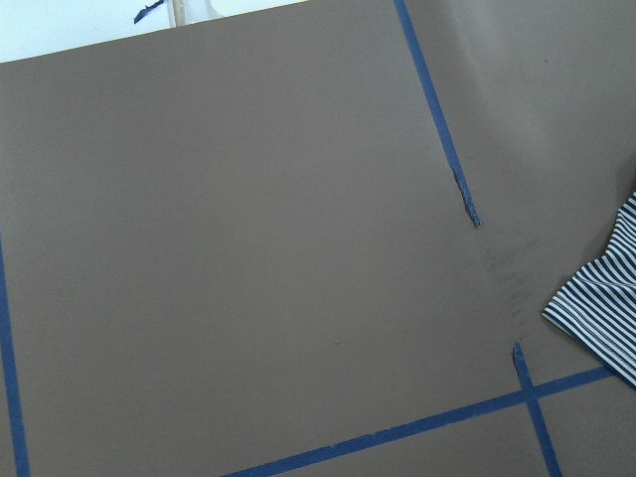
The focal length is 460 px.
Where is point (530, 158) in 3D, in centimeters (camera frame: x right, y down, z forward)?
(19.6, -7.6, 42.7)

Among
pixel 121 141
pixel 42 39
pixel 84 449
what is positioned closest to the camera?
pixel 84 449

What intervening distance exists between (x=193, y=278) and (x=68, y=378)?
12.6cm

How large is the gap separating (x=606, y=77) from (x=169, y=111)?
0.420 meters

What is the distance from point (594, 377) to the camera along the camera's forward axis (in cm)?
38.8

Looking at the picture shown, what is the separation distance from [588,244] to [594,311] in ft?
0.194

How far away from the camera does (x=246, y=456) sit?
0.366 metres

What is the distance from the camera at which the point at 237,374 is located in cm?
37.8

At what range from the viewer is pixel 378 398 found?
1.241 feet

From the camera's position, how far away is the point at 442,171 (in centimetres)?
42.1

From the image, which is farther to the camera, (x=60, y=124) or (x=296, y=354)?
(x=60, y=124)

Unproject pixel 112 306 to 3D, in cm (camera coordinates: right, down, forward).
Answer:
(-17.2, 5.5, 38.6)

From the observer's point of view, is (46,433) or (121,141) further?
(121,141)

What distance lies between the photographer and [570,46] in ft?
1.484

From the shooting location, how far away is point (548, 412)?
0.381m

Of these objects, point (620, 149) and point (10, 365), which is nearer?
point (10, 365)

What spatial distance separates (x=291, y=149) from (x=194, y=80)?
11.3 centimetres

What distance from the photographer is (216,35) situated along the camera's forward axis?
44.1cm

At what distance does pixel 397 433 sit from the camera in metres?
0.373

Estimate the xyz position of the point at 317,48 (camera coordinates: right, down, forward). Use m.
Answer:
(-0.001, -0.184, 0.442)

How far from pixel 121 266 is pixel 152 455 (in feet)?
0.508

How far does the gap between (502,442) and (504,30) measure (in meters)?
0.381

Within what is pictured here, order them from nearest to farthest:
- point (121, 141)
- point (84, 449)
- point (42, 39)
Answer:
point (84, 449) < point (121, 141) < point (42, 39)
